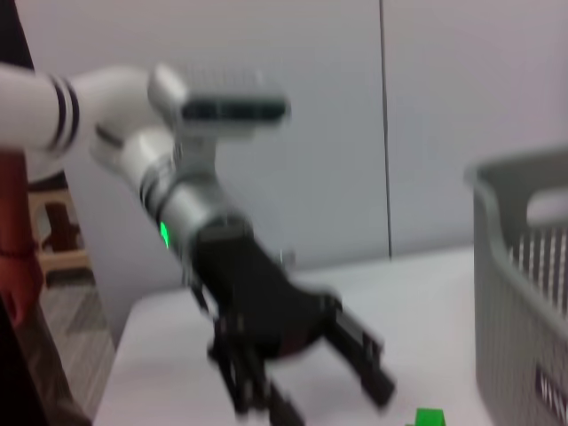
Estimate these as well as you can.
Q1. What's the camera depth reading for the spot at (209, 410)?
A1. 50.3 cm

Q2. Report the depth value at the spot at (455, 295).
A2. 61.9 cm

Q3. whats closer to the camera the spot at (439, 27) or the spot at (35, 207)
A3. the spot at (439, 27)

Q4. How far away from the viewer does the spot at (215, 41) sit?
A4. 60.8 cm

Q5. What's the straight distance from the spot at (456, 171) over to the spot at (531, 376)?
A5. 38.5 cm

